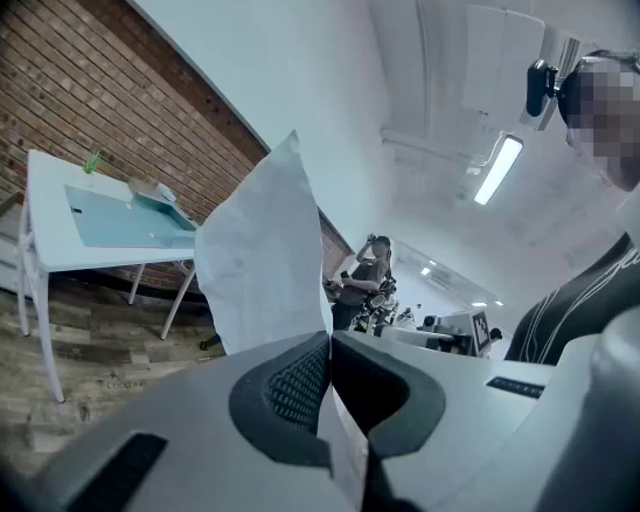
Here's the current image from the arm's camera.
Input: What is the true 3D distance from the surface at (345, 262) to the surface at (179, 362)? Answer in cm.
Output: 312.4 centimetres
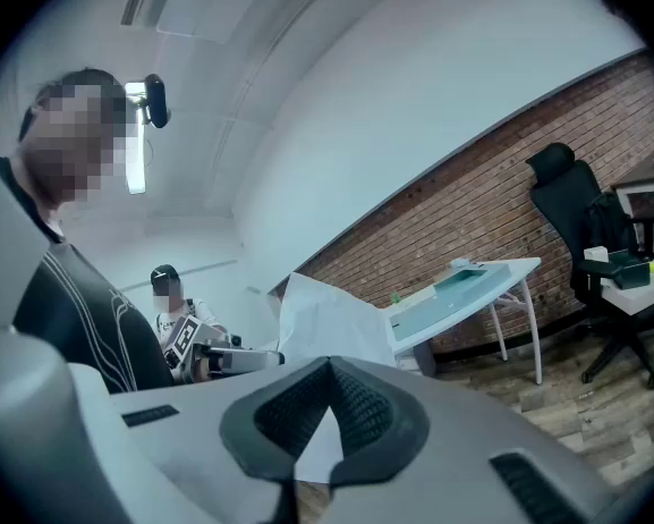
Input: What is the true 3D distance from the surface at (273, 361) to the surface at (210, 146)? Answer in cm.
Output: 245.7 centimetres
